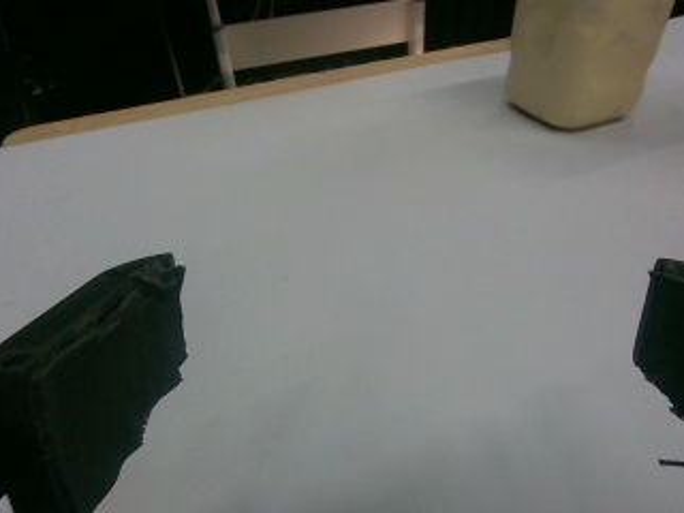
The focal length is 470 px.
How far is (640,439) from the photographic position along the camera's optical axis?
0.521 feet

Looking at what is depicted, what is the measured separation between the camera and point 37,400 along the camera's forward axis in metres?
0.058

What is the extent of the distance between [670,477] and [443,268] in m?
0.125

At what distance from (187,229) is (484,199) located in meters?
0.178

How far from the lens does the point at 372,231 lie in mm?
262

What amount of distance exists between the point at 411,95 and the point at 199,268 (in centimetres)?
26.2

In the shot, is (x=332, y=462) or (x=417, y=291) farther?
(x=417, y=291)

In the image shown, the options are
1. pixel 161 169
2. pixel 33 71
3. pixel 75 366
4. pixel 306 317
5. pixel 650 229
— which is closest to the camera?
pixel 75 366

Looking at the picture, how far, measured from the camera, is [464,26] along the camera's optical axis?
2.269 meters

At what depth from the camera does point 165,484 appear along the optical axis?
0.161 metres

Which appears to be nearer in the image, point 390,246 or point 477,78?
point 390,246

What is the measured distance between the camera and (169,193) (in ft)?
1.017

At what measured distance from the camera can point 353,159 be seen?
33.0 centimetres

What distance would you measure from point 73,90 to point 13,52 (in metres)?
0.587

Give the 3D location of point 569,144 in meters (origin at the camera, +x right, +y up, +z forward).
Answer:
(0.165, 0.081, 0.327)

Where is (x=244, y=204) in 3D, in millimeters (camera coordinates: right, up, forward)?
(-60, 33, 293)

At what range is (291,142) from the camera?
1.167 feet

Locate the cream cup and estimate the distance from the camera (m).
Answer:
(588,54), 0.300 m
